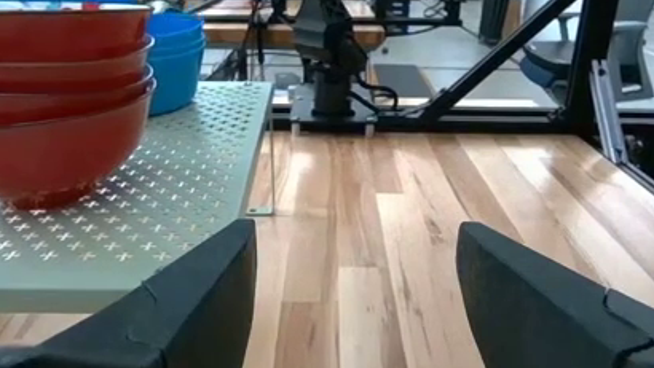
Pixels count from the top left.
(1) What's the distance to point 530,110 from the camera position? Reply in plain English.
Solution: Approximately 81.2 cm.
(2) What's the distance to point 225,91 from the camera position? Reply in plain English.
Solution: Approximately 46.0 cm.
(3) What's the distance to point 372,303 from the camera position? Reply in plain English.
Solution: Approximately 41.0 cm.
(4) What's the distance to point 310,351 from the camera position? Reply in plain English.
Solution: Approximately 36.4 cm.
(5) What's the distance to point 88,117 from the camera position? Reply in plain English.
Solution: Approximately 21.8 cm.
